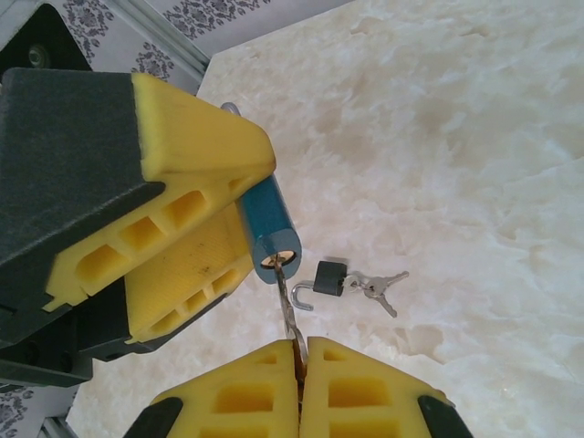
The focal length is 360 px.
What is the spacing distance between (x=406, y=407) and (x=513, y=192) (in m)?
0.282

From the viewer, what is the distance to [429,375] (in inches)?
10.88

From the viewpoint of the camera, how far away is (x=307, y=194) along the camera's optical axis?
42.5 centimetres

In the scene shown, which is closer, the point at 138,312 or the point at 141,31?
the point at 138,312

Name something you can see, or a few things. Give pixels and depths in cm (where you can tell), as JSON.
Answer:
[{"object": "small dark padlock", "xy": [330, 276], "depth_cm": 34.8}, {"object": "thin metal key", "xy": [286, 306]}, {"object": "table", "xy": [474, 137], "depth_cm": 32.4}, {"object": "blue padlock", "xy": [266, 224], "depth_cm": 9.5}]

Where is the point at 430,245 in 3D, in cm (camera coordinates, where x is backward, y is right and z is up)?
(-31.3, 12.1, -1.9)

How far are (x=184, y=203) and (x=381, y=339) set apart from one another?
0.264m

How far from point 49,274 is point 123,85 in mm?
47

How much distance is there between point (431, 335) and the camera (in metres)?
0.286

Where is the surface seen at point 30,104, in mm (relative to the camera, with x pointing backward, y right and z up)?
(-84, -62, 28)

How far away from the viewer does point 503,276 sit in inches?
10.65

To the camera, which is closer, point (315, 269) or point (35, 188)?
point (35, 188)

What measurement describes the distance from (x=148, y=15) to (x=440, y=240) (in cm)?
67.8

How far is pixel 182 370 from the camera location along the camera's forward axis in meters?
0.446

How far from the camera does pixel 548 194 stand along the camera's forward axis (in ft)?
0.889

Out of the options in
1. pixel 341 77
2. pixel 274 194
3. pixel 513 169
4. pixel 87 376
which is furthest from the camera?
pixel 341 77

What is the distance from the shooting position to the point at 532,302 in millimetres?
253

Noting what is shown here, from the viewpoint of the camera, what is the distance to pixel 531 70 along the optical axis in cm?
31.4
